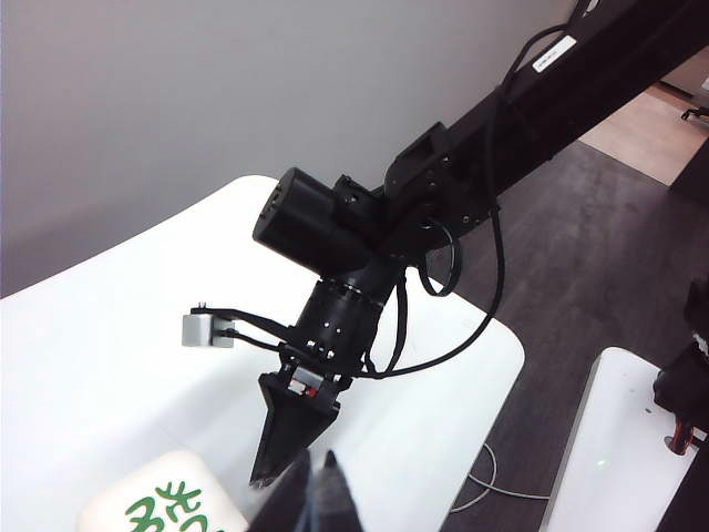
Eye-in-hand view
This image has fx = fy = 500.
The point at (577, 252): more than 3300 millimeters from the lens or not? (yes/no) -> No.
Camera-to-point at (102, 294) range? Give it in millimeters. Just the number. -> 520
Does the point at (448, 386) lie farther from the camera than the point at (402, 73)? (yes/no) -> No.
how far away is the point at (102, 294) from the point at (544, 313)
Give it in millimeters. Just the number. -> 1567
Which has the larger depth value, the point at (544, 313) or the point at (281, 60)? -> point at (544, 313)
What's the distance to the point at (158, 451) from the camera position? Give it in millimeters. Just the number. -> 415
